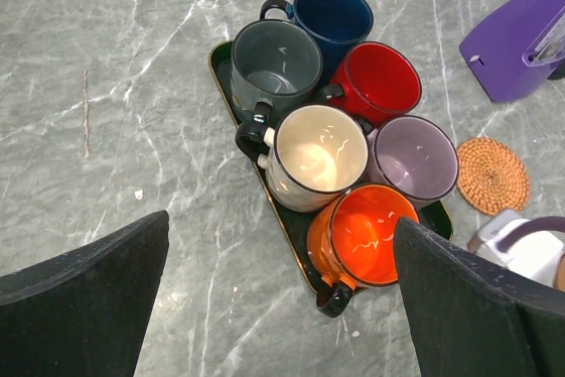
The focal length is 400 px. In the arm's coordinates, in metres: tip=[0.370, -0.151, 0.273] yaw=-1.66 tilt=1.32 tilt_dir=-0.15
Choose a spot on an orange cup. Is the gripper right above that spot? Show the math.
Orange cup: at (349, 240)
Where the gripper would land: (227, 304)
Offset right in the image ≈ 0.118 m
Offset up in the image ≈ 0.067 m
Image right, in the arm's axes = (cos(yaw), sin(yaw)) = (cos(-1.66), sin(-1.66)) = (-0.089, -0.996)
Image up, in the arm's axes = (-sin(yaw), cos(yaw)) = (0.996, -0.089)
Move = offset right × image right + offset up × image up = 0.118 × (-0.089, -0.996) + 0.067 × (0.996, -0.089) = (0.056, -0.123) m
New position = tip + move = (0.370, -0.151) + (0.056, -0.123) = (0.426, -0.274) m
Length of the move = √(0.056² + (-0.123)²) = 0.135 m
Lined up (within 0.02 m)? 0.135 ≥ 0.02, so no
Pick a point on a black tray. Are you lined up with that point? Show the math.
Black tray: at (434, 217)
Where the gripper would land: (227, 304)
Offset right in the image ≈ 0.224 m
Offset up in the image ≈ 0.103 m
Image right, in the arm's axes = (cos(yaw), sin(yaw)) = (cos(-1.66), sin(-1.66)) = (-0.089, -0.996)
Image up, in the arm's axes = (-sin(yaw), cos(yaw)) = (0.996, -0.089)
Move = offset right × image right + offset up × image up = 0.224 × (-0.089, -0.996) + 0.103 × (0.996, -0.089) = (0.083, -0.232) m
New position = tip + move = (0.370, -0.151) + (0.083, -0.232) = (0.453, -0.383) m
Length of the move = √(0.083² + (-0.232)²) = 0.246 m
Lined up (within 0.02 m)? 0.246 ≥ 0.02, so no
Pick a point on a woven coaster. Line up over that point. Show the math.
Woven coaster: at (492, 183)
Where the gripper would land: (227, 304)
Offset right in the image ≈ 0.313 m
Offset up in the image ≈ 0.156 m
Image right, in the arm's axes = (cos(yaw), sin(yaw)) = (cos(-1.66), sin(-1.66)) = (-0.089, -0.996)
Image up, in the arm's axes = (-sin(yaw), cos(yaw)) = (0.996, -0.089)
Move = offset right × image right + offset up × image up = 0.313 × (-0.089, -0.996) + 0.156 × (0.996, -0.089) = (0.128, -0.326) m
New position = tip + move = (0.370, -0.151) + (0.128, -0.326) = (0.498, -0.477) m
Length of the move = √(0.128² + (-0.326)²) = 0.350 m
Already lined up (within 0.02 m)? 0.350 ≥ 0.02, so no
